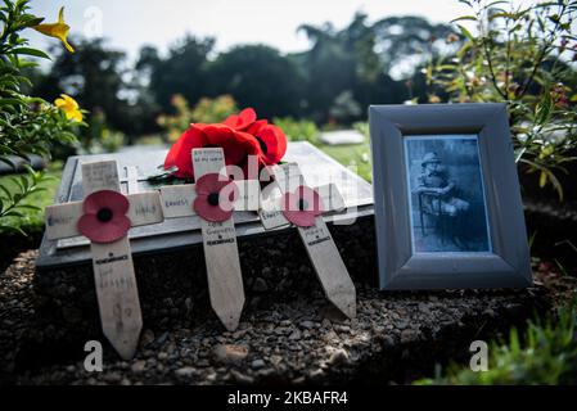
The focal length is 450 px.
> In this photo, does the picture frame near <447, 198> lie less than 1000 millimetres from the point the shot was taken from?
yes
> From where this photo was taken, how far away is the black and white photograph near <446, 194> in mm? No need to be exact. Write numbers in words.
five hundred thirty-one millimetres
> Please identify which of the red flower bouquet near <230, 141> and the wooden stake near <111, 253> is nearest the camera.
the wooden stake
